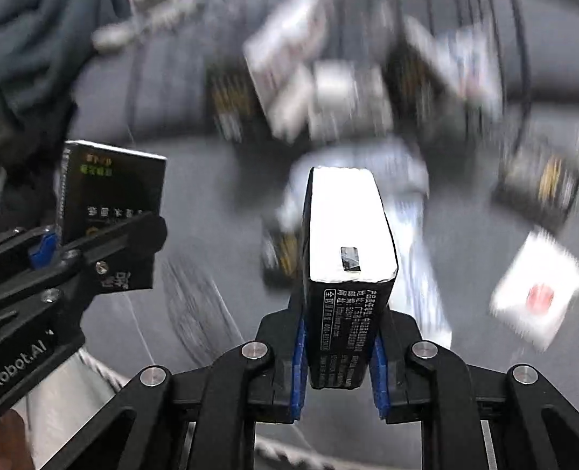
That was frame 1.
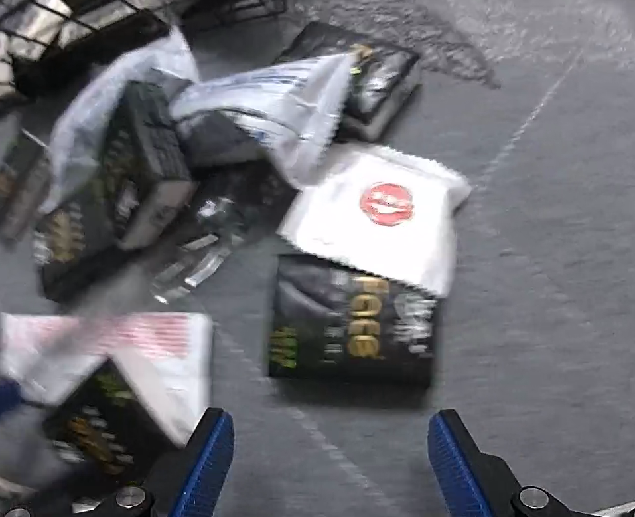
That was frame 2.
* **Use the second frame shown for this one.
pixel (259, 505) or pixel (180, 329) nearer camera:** pixel (259, 505)
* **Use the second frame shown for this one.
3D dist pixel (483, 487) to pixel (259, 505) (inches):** 4.0
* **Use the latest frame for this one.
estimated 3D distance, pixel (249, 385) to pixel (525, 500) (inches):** 4.4
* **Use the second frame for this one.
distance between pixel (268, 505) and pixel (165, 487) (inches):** 3.2
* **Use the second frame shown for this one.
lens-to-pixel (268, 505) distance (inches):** 5.4
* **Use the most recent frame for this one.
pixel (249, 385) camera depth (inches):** 5.9
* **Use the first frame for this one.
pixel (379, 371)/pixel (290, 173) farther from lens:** pixel (290, 173)
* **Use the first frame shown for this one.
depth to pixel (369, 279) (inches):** 2.9
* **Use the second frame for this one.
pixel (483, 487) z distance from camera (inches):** 2.8
